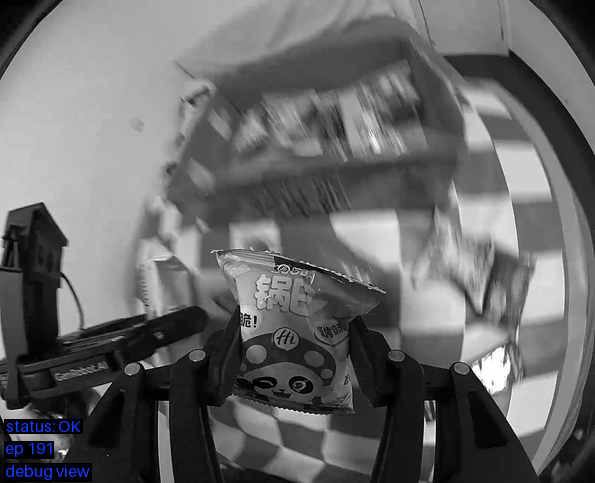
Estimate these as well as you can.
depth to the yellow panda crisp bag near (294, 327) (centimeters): 9.3
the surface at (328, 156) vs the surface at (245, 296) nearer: surface at (245, 296)
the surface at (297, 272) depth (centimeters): 10.1
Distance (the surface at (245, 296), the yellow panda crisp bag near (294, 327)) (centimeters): 2.6
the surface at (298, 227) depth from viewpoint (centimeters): 31.1
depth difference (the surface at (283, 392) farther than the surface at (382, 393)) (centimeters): 2.7
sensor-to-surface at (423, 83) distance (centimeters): 21.1
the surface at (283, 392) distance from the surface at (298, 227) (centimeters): 24.2
